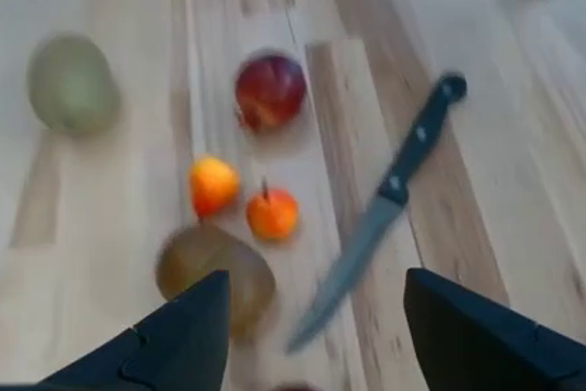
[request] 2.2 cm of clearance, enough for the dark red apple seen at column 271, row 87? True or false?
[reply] false
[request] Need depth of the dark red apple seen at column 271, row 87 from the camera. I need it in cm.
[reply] 28.7 cm
